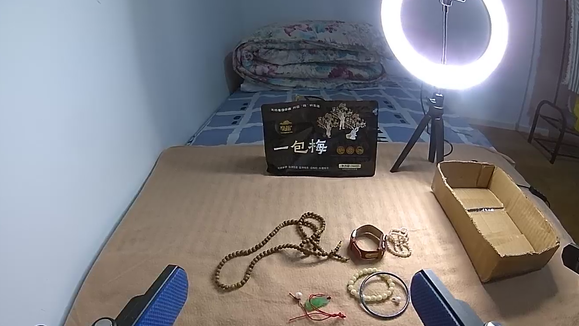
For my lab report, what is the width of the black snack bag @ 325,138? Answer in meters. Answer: Something like 0.16 meters.
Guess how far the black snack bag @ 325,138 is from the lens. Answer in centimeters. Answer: 55 centimeters from the camera.
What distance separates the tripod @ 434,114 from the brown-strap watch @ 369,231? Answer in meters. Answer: Around 0.28 meters.
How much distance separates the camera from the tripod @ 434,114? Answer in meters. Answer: Its depth is about 0.48 meters.
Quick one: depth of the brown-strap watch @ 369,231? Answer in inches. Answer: 17 inches from the camera.
